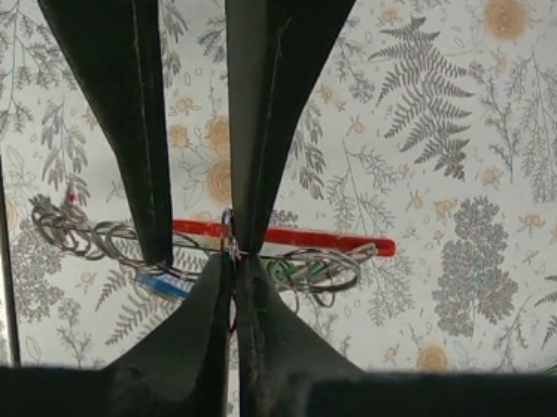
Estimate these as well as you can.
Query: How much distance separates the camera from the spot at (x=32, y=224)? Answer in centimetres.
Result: 44.7 centimetres, roughly.
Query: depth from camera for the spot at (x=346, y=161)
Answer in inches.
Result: About 20.5 inches.
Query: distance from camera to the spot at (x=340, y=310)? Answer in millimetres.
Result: 522 millimetres, roughly.
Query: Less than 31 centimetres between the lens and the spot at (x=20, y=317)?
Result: no
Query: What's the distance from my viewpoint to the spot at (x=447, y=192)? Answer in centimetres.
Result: That's 55.0 centimetres.
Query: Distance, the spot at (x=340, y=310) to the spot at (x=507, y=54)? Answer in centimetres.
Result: approx 29.3 centimetres
